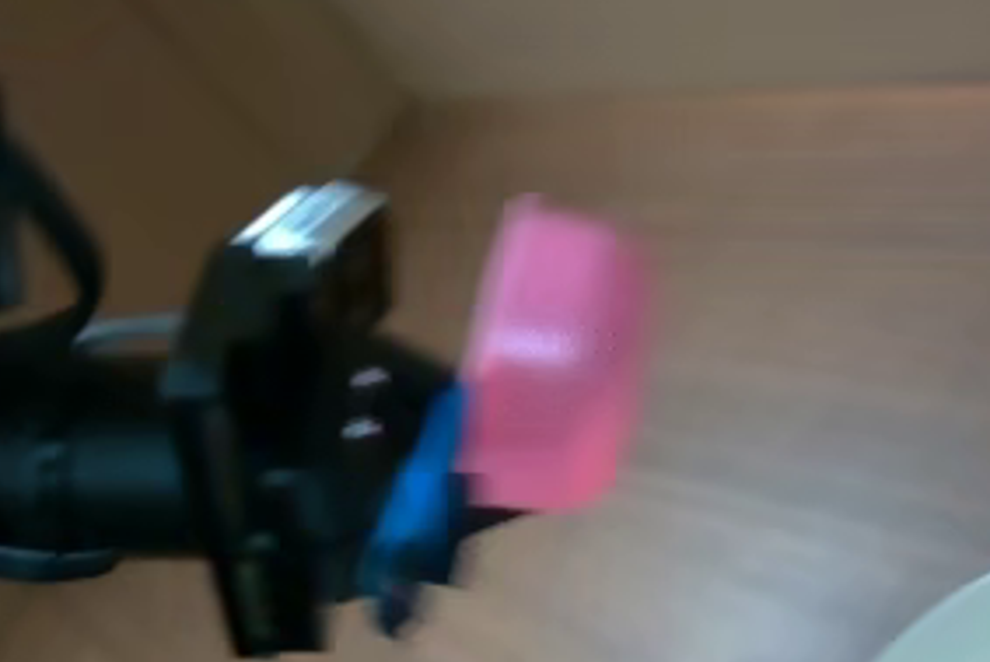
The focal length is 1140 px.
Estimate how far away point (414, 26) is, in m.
0.837
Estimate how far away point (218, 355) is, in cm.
25.8
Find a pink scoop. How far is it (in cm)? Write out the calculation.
Position in the image: (554, 359)
Edge pixels: (537, 508), (569, 215)
Size in pixels = sqrt((569 - 537)**2 + (508 - 215)**2) = 295 px
True size ~ 7.0 cm
Distance from the camera = focal length * true size / size in pixels = 1140 * 7.0 / 295 = 27.1 cm
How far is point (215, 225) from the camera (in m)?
0.869
